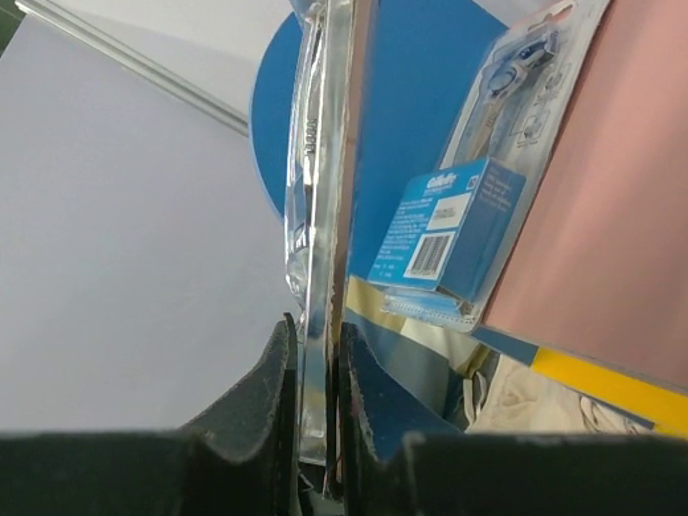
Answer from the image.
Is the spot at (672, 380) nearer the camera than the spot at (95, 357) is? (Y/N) Y
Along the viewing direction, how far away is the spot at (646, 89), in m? 0.206 m
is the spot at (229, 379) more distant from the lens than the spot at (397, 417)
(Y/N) Y
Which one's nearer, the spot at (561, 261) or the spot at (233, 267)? the spot at (561, 261)
